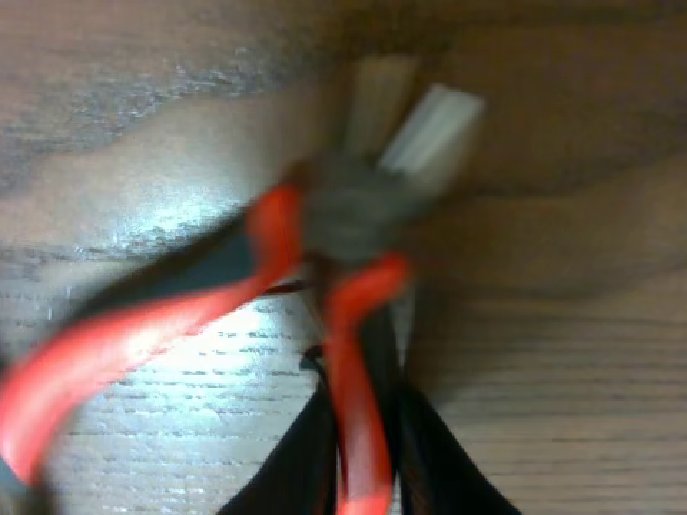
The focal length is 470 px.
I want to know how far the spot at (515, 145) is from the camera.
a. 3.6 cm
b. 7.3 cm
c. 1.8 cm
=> b
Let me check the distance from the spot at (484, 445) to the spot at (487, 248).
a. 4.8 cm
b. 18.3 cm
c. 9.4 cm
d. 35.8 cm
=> a
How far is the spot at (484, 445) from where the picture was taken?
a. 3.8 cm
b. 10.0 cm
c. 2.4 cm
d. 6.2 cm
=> b
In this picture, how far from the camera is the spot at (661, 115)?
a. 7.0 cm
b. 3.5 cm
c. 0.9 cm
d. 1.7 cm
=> a
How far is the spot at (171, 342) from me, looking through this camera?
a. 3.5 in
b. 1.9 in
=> a
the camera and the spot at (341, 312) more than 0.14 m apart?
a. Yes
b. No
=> b
